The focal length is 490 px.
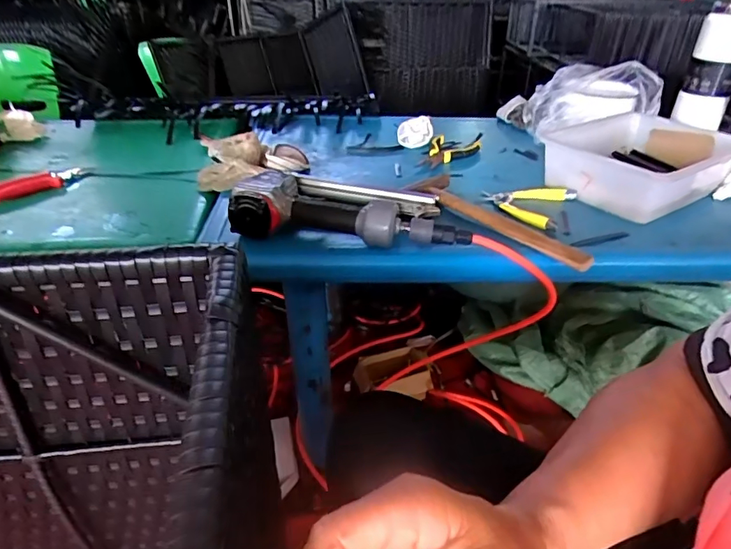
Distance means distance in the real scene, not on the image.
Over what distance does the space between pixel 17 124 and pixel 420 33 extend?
1.536m

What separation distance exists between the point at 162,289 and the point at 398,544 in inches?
9.74

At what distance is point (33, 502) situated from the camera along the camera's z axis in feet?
1.529

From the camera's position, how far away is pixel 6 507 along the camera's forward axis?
46.5cm

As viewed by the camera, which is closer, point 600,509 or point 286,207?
point 600,509

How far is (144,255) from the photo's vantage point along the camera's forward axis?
1.054 feet

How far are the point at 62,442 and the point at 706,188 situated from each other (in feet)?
2.899

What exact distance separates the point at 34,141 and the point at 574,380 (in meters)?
1.135

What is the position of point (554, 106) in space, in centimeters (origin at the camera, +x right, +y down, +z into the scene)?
(35.4, -31.4, 92.2)

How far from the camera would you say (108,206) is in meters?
0.678

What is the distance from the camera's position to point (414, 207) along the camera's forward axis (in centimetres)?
64.0

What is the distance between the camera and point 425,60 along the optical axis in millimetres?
2066

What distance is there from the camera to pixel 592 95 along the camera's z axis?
3.039 ft

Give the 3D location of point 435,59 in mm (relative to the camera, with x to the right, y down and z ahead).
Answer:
(291, -894, 2047)

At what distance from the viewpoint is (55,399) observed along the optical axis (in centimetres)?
39.8

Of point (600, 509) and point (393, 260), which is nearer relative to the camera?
point (600, 509)

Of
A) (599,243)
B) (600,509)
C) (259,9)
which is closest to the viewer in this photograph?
(600,509)

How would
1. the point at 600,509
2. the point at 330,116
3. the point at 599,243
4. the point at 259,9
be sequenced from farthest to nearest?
the point at 259,9, the point at 330,116, the point at 599,243, the point at 600,509

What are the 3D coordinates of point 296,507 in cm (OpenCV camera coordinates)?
(-11.7, 39.6, 83.5)

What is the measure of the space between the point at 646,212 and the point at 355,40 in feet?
3.917

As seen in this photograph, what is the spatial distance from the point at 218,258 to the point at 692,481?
30.6cm

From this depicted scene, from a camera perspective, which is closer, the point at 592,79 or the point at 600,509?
the point at 600,509

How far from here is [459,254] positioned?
23.00 inches
